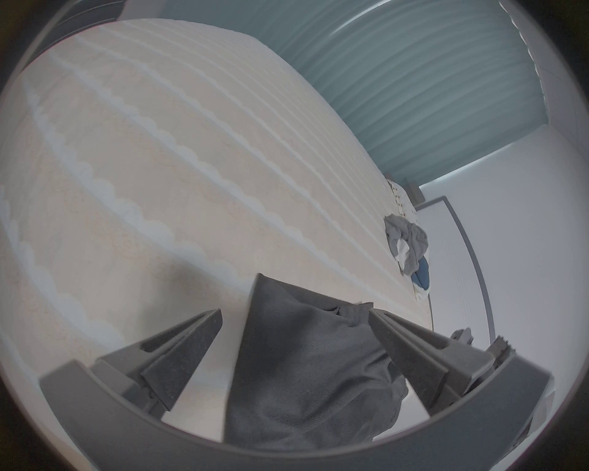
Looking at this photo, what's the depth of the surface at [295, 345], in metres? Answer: I'd estimate 0.120 m.
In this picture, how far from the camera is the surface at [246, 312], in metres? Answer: The surface at [246, 312] sits about 0.120 m away.
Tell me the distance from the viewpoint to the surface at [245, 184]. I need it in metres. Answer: Around 0.164 m.
